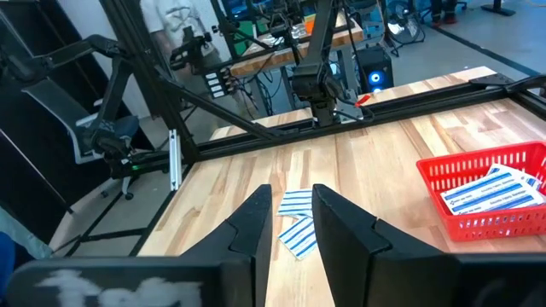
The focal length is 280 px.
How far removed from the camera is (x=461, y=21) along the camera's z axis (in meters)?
3.900

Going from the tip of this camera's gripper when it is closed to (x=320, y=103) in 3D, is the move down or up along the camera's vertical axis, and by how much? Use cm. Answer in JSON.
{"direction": "up", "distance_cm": 12.5}

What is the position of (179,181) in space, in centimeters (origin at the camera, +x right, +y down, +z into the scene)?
(-22.2, 7.3, 68.2)

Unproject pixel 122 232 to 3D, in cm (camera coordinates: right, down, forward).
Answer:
(-114.5, 62.8, 214.1)

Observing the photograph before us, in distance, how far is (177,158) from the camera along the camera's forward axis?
70.0 cm

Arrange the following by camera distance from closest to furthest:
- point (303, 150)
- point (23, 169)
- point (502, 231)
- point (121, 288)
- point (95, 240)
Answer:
point (121, 288) → point (502, 231) → point (303, 150) → point (95, 240) → point (23, 169)

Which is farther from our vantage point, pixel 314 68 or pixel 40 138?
pixel 40 138

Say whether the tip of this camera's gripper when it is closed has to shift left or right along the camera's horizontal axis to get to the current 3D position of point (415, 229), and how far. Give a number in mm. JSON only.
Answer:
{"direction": "right", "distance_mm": 185}

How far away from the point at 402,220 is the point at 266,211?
0.369 meters

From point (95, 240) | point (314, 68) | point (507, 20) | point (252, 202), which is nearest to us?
point (252, 202)

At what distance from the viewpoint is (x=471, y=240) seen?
330 mm

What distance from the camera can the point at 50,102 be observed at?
2173mm

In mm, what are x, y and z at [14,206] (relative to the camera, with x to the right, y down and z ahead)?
(-1989, 433, 2146)

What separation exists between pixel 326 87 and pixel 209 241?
56.6cm

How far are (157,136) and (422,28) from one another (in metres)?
3.976

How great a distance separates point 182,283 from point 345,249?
50 mm

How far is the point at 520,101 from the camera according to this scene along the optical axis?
52.2 centimetres

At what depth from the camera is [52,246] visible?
7.527ft

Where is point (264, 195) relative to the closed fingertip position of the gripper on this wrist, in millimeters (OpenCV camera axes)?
(-13, -4, -16)

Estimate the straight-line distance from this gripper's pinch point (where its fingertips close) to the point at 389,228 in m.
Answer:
0.044

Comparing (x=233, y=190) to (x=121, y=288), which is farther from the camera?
(x=233, y=190)

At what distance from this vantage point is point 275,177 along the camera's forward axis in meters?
0.579

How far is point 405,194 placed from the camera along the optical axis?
0.428m

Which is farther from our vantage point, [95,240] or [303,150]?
[95,240]

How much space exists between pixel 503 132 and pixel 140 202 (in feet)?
8.386

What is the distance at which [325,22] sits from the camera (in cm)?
60.9

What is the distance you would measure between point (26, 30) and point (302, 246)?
10.994ft
